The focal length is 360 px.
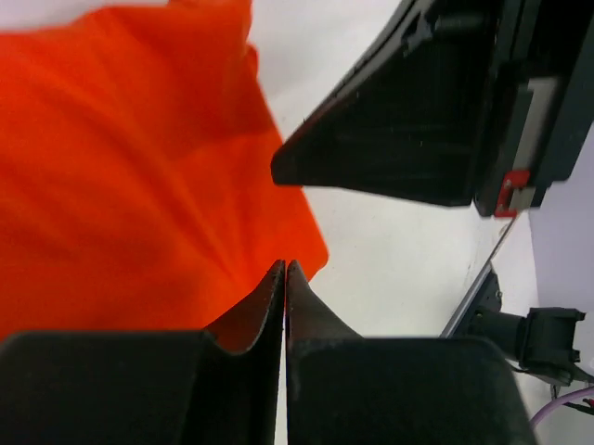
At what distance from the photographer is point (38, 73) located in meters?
0.147

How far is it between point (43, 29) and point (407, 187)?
16.7cm

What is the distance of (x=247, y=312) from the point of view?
95 mm

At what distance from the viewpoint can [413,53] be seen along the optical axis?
0.374 feet

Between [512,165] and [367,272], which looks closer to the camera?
[512,165]

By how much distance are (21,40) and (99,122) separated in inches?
1.57

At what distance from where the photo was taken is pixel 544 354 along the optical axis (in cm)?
42.6

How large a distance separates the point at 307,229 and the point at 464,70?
16.6 centimetres

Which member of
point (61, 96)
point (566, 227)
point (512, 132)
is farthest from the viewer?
point (566, 227)

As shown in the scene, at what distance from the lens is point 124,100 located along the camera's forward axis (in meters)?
0.173

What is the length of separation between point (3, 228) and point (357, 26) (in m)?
0.307

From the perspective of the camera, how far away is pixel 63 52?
0.153 m

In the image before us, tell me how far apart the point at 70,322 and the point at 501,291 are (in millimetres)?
637

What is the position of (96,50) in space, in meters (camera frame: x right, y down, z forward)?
(-0.093, -0.079, 0.161)

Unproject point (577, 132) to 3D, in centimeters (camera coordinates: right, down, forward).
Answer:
(7.9, -2.7, 10.2)

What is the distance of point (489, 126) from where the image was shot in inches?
4.52

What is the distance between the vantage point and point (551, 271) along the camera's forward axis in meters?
0.730

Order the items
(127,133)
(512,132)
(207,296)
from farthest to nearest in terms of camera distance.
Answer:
(207,296)
(127,133)
(512,132)

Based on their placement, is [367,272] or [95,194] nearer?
[95,194]

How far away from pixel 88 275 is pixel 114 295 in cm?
1.5

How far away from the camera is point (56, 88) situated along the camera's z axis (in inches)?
5.94

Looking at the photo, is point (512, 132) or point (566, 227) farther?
point (566, 227)

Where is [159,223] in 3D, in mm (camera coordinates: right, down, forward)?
(-74, -1, 186)
